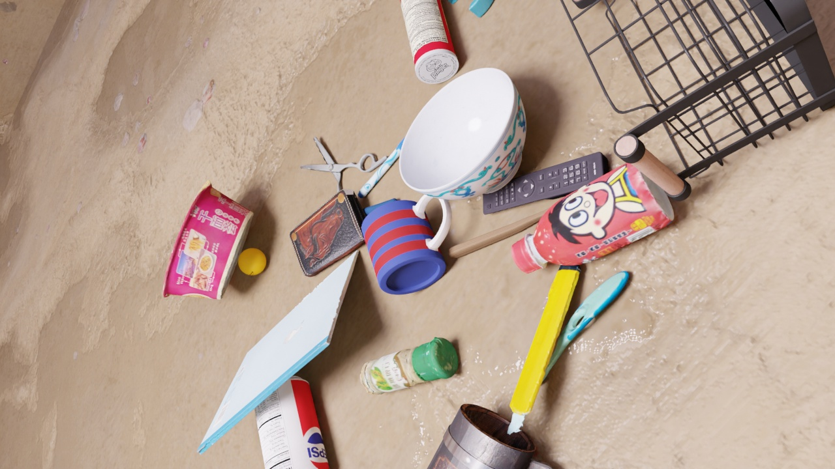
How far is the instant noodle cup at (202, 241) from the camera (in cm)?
87.2
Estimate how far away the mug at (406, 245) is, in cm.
64.6
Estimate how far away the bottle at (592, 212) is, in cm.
52.4
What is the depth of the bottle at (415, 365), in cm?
63.3
